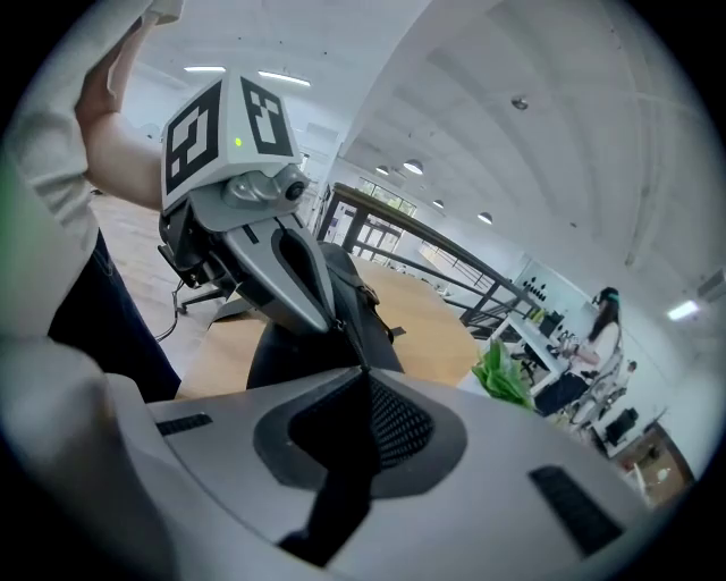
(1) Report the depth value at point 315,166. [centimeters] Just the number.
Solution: 462.4
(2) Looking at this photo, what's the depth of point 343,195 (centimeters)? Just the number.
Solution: 73.3
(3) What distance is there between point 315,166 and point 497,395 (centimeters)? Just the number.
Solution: 619.6
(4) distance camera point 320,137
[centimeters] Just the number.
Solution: 408.9
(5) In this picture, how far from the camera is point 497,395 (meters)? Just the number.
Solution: 0.207
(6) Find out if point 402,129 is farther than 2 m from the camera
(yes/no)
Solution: Yes
